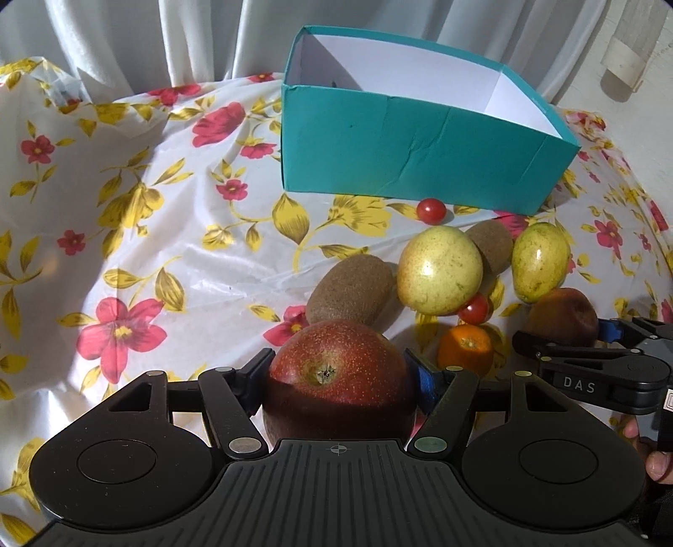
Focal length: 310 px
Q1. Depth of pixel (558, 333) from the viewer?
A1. In this image, the depth of pixel (558, 333) is roughly 18.4 cm.

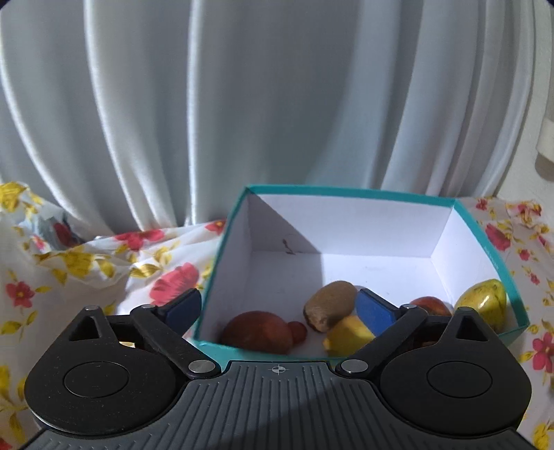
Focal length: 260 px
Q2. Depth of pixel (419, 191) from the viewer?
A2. In this image, the depth of pixel (419, 191) is roughly 47.3 cm.

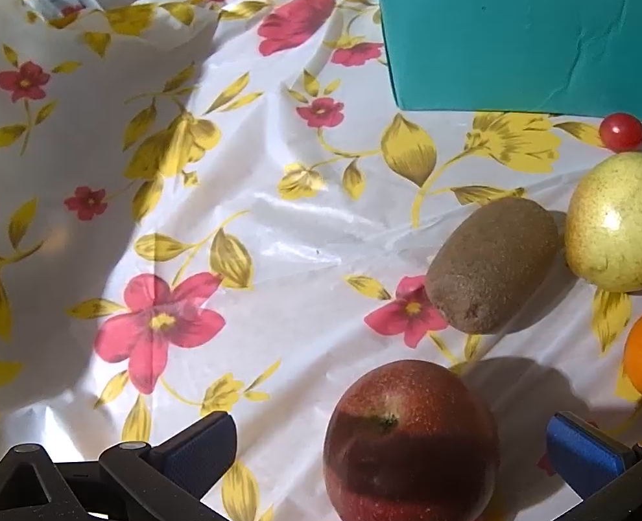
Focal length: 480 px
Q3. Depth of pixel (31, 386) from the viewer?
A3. In this image, the depth of pixel (31, 386) is roughly 24.9 cm.

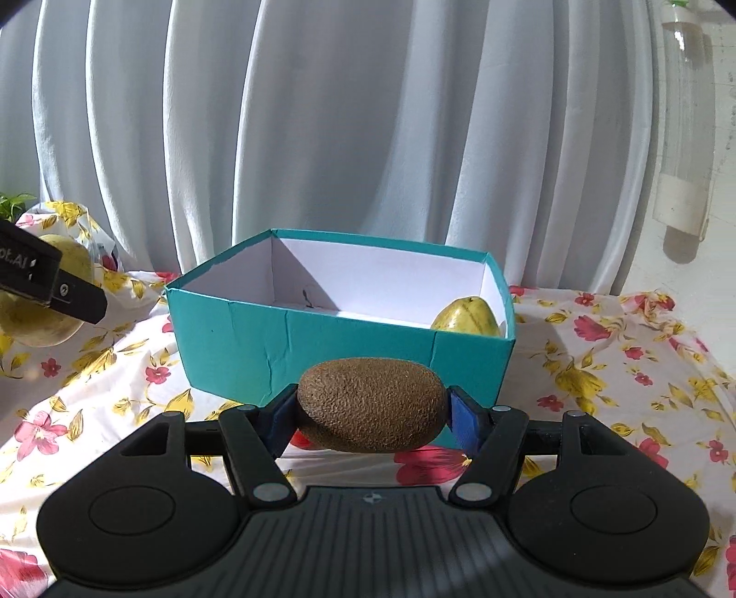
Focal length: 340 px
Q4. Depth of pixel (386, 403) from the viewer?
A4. In this image, the depth of pixel (386, 403) is roughly 11.7 cm.

